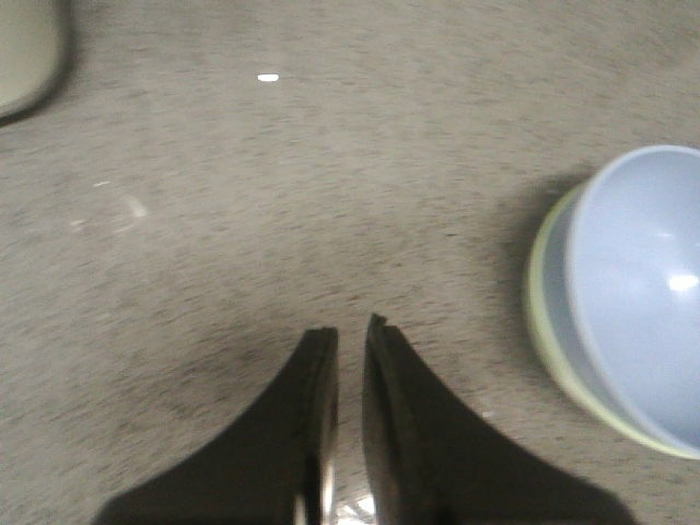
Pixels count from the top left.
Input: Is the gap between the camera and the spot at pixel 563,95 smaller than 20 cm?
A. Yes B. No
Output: B.
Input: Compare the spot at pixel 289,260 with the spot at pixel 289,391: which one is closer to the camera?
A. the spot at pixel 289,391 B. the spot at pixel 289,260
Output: A.
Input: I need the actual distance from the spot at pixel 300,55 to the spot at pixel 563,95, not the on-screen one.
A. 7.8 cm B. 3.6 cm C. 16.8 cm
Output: C.
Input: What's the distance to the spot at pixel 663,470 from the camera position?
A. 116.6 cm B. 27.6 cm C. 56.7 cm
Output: B.
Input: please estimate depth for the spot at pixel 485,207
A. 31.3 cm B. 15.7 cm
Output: A.
